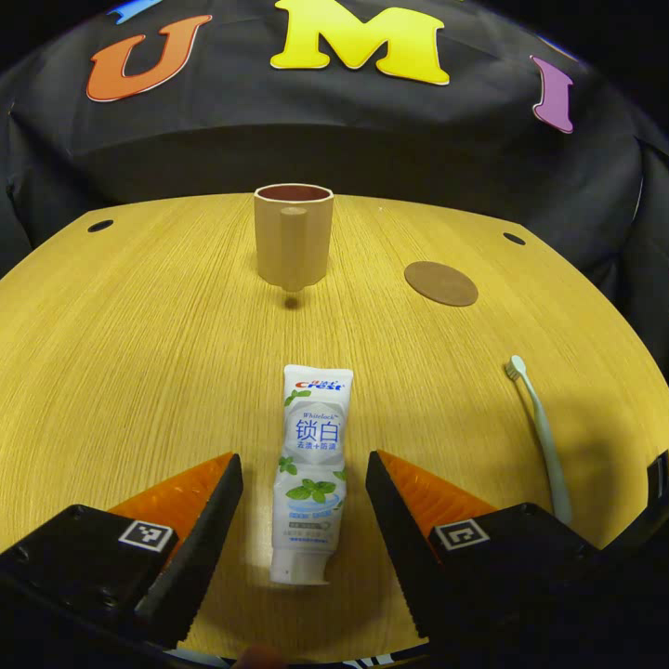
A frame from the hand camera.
**Question:** Using a camera frame where z increases straight out from the lens, is the z value of the cup seen at (293,234) smaller than that of the toothpaste seen at (311,472)?
**Answer:** No

**Question:** Rebuilding this photo as paper cutout layers, should the toothpaste seen at (311,472) be placed behind the cup seen at (293,234)?
**Answer:** No

**Question:** If a visual-servo error is the toothbrush seen at (544,433)'s pixel position minus the toothpaste seen at (311,472)'s, does the x part of that error point left or right?
**Answer:** Right

**Question:** Reading the photo row by row from the bottom, which of the toothbrush seen at (544,433) or the cup seen at (293,234) would you reach first?
**Answer:** The toothbrush

**Question:** Of the toothbrush seen at (544,433) and the toothpaste seen at (311,472), how many sit further right in the photo than the toothpaste seen at (311,472): one or none?
**Answer:** One

